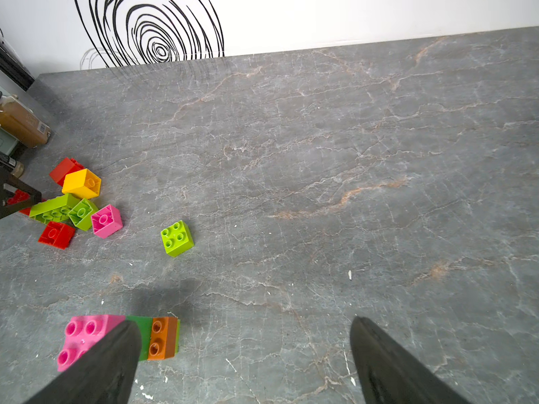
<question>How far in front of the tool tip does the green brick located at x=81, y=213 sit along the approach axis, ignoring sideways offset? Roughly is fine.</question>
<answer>About 23 centimeters along the axis.</answer>
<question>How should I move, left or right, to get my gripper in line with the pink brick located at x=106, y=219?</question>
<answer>Left.</answer>
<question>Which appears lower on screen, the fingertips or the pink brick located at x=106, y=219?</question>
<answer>In the photo, the fingertips appear lower than the pink brick located at x=106, y=219.</answer>
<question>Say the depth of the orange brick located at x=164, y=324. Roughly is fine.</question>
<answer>About 21 centimeters.</answer>
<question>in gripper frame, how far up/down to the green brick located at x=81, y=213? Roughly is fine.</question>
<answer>In the end effector's frame, the vertical correction needed to align with the green brick located at x=81, y=213 is 8 centimeters down.</answer>
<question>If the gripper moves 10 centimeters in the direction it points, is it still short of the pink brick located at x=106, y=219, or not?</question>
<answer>yes</answer>
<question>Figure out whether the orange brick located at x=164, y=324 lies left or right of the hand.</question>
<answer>The answer is left.</answer>
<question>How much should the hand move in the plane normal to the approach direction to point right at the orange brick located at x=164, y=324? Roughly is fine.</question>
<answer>It's 7 centimeters left and 10 centimeters down in the gripper's frame.</answer>
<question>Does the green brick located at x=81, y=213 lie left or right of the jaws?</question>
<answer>The green brick located at x=81, y=213? left.</answer>
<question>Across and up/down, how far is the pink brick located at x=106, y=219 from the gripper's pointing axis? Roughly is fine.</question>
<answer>The alignment correction needed for the pink brick located at x=106, y=219 in the gripper's own frame is 20 centimeters left and 8 centimeters down.</answer>
